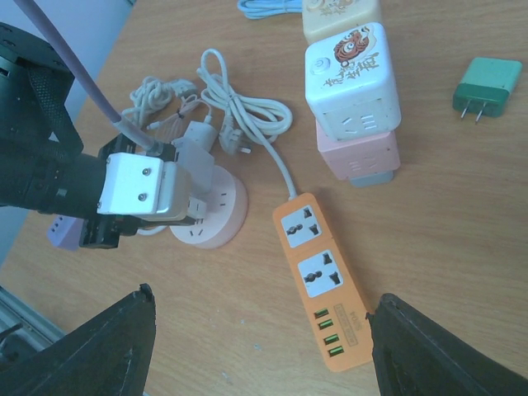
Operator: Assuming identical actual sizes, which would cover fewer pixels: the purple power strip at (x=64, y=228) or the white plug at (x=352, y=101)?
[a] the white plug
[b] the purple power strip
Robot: [b]
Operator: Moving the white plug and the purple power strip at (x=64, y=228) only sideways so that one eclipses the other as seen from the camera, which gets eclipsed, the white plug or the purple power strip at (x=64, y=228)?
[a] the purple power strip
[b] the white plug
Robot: [a]
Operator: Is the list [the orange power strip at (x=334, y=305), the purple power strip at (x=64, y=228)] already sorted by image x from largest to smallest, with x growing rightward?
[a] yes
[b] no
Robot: [a]
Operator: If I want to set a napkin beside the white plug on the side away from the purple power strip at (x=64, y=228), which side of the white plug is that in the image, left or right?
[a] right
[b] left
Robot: [a]
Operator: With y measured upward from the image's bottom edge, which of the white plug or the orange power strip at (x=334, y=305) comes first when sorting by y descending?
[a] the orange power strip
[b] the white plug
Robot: [b]
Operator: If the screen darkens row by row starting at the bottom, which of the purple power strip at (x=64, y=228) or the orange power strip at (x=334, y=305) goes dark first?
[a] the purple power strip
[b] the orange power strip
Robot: [b]
